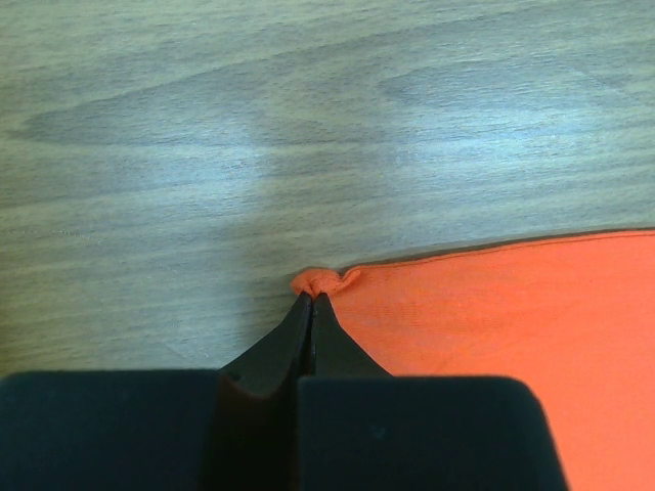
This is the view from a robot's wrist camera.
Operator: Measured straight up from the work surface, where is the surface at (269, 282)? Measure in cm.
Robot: about 0.0 cm
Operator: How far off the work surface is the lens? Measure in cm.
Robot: about 14.3 cm
